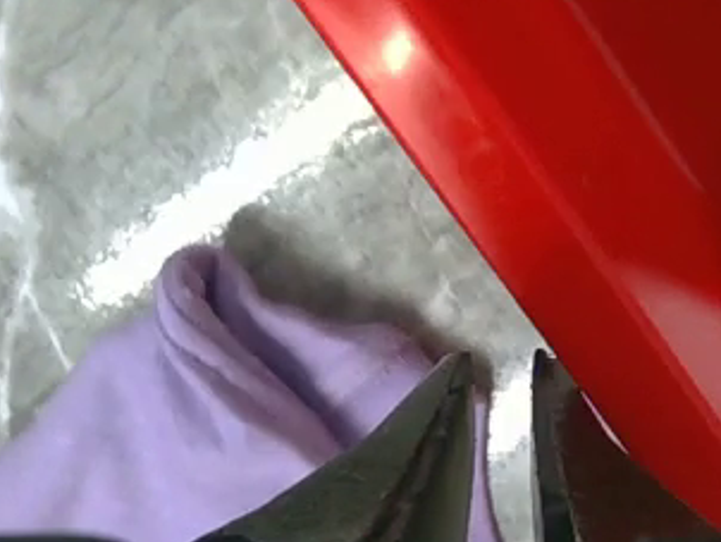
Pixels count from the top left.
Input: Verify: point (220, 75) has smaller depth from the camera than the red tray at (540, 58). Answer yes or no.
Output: No.
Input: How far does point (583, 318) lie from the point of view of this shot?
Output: 12.1 cm.
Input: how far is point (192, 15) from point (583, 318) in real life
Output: 12.2 cm.
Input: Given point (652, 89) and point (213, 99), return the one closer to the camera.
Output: Point (652, 89).
